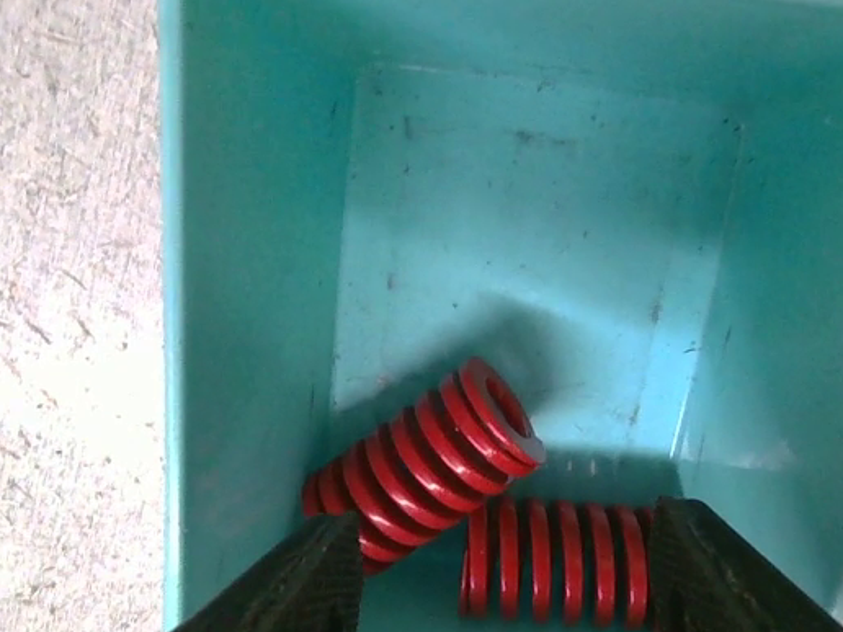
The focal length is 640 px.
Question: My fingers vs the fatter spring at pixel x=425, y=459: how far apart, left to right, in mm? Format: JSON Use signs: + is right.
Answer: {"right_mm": -15}

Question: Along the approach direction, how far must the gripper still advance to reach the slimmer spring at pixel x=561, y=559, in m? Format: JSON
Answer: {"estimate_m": 0.038}

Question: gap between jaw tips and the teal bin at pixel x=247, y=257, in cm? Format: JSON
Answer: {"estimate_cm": 6.0}

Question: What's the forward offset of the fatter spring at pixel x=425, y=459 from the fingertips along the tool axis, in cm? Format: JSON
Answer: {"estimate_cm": 3.8}

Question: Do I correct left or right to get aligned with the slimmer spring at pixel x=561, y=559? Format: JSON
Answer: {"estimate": "right"}

